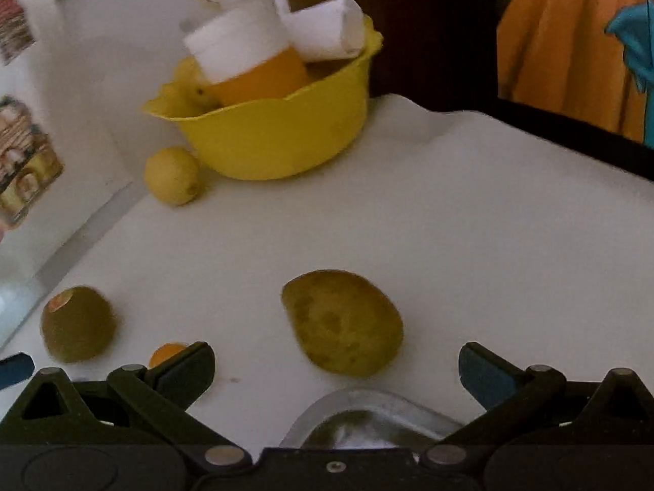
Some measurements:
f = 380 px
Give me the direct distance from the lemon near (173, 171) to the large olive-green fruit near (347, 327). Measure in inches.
9.1 inches
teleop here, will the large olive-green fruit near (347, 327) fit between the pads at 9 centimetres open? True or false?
true
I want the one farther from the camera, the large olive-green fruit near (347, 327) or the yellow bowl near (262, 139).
the yellow bowl
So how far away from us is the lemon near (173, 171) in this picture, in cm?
31.2 centimetres
